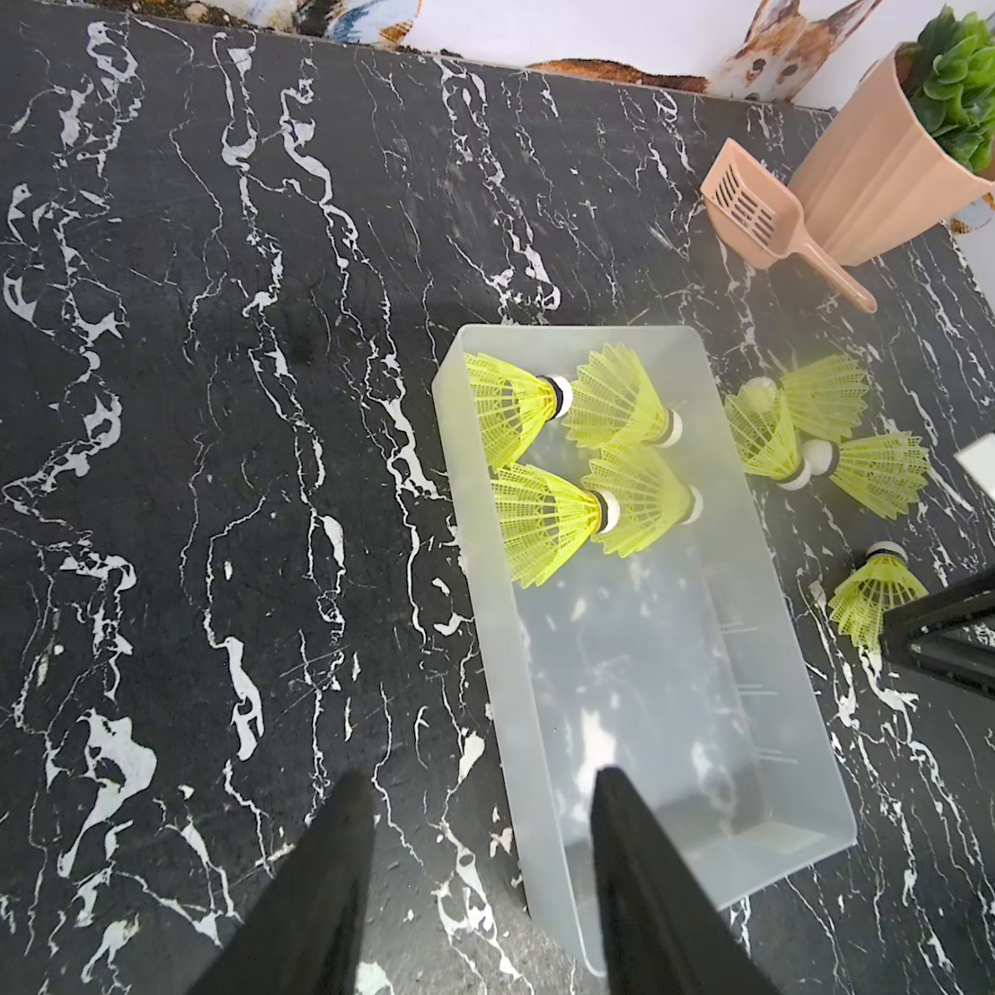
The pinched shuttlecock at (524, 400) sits 22.6 centimeters from the gripper's fingertips.
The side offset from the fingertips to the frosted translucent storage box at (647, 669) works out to 9.8 centimeters to the right.
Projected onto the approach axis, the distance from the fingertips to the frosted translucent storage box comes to 19.5 centimeters.
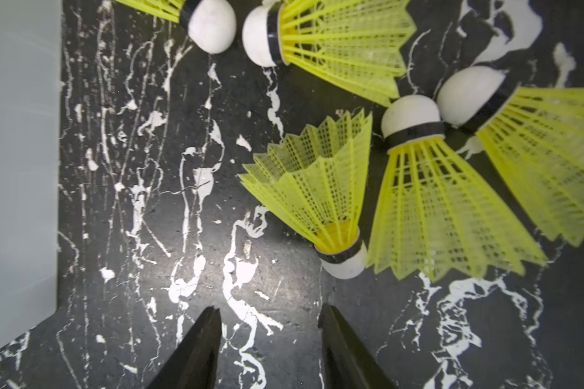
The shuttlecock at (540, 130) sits 13.6 centimeters from the gripper's fingertips.
